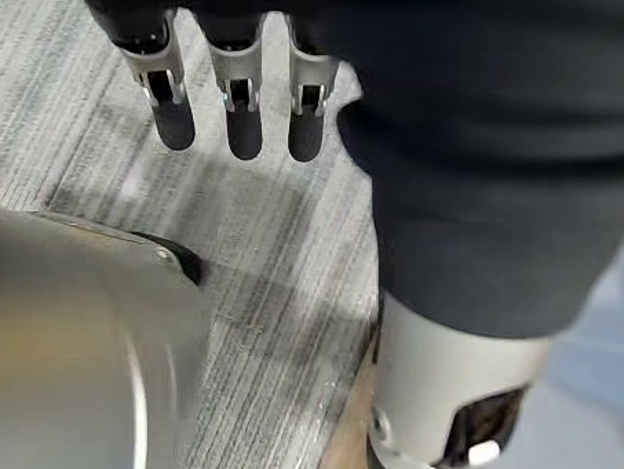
Compare the depth of the surface at (42, 466) and the surface at (336, 258); which is closer to the camera? Tell me briefly.

It's the surface at (42, 466).

camera to the surface at (591, 273) distance pls
Give it in m. Tell me briefly.

The surface at (591, 273) sits about 0.066m away.

Relative to the camera, is the surface at (328, 174) nearer than the surface at (448, 280)?

No.

What distance separates the surface at (266, 328) from the camera? Give it in m. Tell me briefly.

The surface at (266, 328) sits about 0.520m away.

Along the viewing direction, how far away is the surface at (329, 429)? Give it in m. Tell me briefly.

It's 0.522m away.

Distance from the surface at (266, 328) to the surface at (591, 273)? Give it in m. Tell me briefly.

About 0.478m apart.

